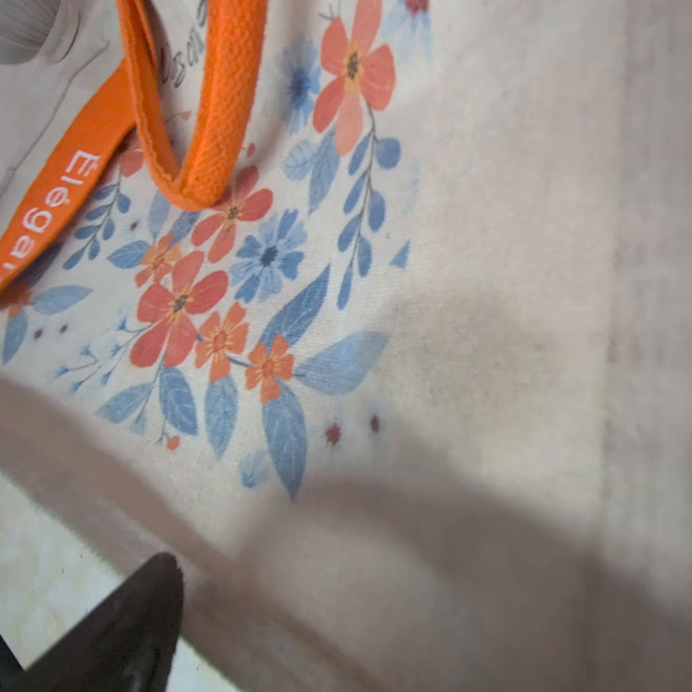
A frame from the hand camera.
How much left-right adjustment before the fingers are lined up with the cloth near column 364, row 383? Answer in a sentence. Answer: Relative to the jaws, the side-to-side position of the cloth near column 364, row 383 is 0.7 cm left.
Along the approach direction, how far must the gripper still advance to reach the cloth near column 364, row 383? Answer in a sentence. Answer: Only counting the approach direction, the cloth near column 364, row 383 is forward of the fingertip plane by 3.9 cm.
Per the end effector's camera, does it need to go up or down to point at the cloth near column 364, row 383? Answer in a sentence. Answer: To point straight at the cloth near column 364, row 383, the robot's hand shifts in its camera picture up.
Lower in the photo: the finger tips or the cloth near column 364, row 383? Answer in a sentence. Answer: In the photo, the finger tips appear lower than the cloth near column 364, row 383.
